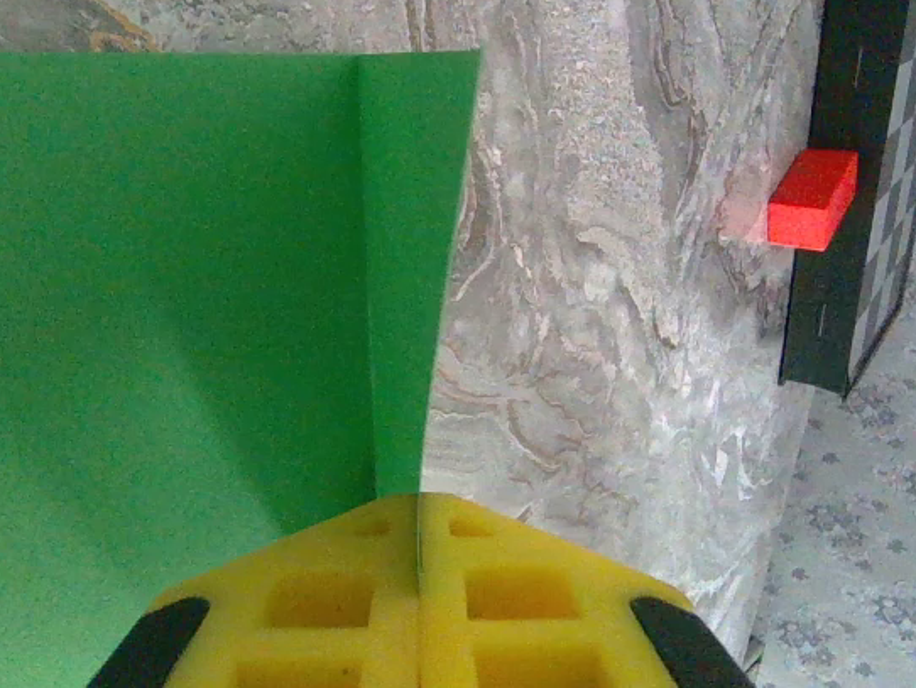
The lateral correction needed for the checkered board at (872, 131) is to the right.
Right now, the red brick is 14 in from the gripper tips.
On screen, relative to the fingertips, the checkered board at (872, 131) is higher.
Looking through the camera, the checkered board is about 15 in away.
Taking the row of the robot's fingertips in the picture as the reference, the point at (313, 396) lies above it.
